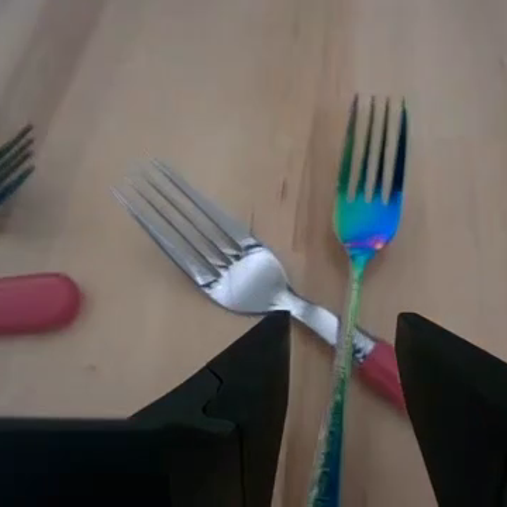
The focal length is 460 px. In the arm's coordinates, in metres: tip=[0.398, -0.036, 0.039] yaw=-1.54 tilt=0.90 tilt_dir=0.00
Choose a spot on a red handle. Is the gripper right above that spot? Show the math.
Red handle: at (11, 304)
Spot straight below the gripper: (337, 384)
Gap right in the picture ~ -0.106 m
Gap up in the picture ~ 0.023 m
Picture right, in the arm's axes = (cos(yaw), sin(yaw)) = (cos(-1.54), sin(-1.54)) = (0.031, -1.000)
Picture up, in the arm's axes = (-sin(yaw), cos(yaw)) = (1.000, 0.031)
Move = gap right * picture right + gap up * picture up = -0.106 * (0.031, -1.000) + 0.023 * (1.000, 0.031) = (0.020, 0.107) m
Target = tip + move = (0.398, -0.036) + (0.020, 0.107) = (0.418, 0.071) m
Length of the move = sqrt(0.020**2 + 0.107**2) = 0.109 m
Lined up (within 0.02 m)? 0.109 >= 0.02, so no
